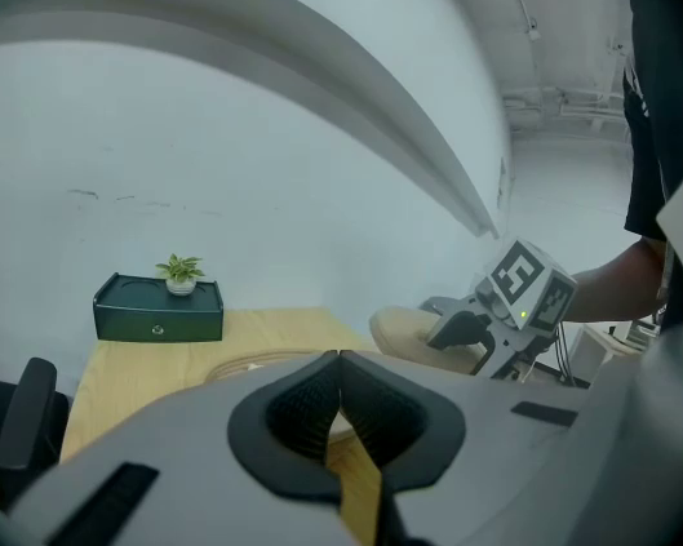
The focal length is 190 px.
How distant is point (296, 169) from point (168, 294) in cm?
43.8

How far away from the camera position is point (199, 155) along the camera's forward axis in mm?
325

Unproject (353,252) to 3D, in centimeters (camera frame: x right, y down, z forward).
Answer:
(4.3, -7.7, 71.8)

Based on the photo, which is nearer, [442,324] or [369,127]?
[442,324]

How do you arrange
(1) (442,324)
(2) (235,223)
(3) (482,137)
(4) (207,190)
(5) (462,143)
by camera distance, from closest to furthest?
(1) (442,324) → (4) (207,190) → (2) (235,223) → (5) (462,143) → (3) (482,137)

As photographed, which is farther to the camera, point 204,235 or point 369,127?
point 369,127

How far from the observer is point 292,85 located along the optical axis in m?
0.387

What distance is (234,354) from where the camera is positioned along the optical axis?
333mm

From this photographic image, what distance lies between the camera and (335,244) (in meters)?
0.652

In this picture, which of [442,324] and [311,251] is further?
[311,251]

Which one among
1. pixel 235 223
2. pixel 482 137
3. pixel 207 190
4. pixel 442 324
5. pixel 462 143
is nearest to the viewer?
pixel 442 324

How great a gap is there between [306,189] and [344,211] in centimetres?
15.9

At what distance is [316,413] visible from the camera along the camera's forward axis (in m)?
0.081

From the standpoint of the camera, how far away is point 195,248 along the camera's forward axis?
0.385m

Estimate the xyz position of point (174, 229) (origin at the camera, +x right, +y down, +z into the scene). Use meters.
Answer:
(-0.369, -0.093, 0.343)

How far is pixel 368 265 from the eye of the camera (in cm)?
79.8

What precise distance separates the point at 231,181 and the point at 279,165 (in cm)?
13.2

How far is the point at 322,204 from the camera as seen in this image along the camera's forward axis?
0.573 m

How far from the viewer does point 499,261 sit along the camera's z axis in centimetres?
18.6

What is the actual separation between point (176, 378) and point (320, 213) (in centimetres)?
53.3

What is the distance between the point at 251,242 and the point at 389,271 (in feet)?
2.102

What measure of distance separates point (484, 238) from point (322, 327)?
2.328 metres

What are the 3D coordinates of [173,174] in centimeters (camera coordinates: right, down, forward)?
(-35.9, -20.6, 30.5)
